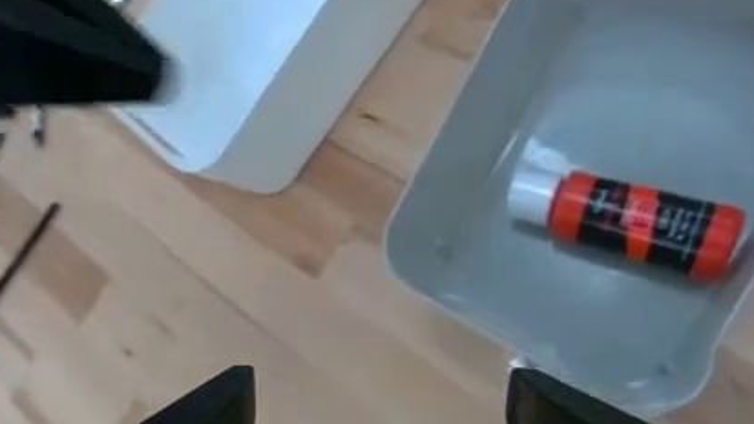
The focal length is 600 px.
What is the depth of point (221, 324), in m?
0.394
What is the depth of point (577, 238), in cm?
28.8
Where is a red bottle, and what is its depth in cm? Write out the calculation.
Position in the image: (674, 231)
Opposite edges: (616, 252), (632, 184)
Size in pixels = sqrt((632 - 616)**2 + (252 - 184)**2) = 70 px
Real size ~ 3.2 cm
Distance from the camera = focal length * real size / size in pixels = 600 * 3.2 / 70 = 27.4 cm
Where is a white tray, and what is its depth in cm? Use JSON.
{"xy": [276, 28], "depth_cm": 40.3}
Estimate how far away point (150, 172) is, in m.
0.437
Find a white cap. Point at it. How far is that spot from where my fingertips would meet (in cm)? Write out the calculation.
Where the fingertips would meet: pixel (385, 391), depth ~ 10.9 cm
White cap: pixel (535, 183), depth ~ 29.5 cm
Forward = object depth - fingertip depth = 29.5 - 10.9 = 18.6 cm
Right of the fingertips ~ 9.3 cm
Down from the fingertips ~ -7.2 cm
Straight-line distance = sqrt(forward**2 + right**2 + down**2) = sqrt(18.6**2 + 9.3**2 + (-7.2)**2) = 22.0 cm
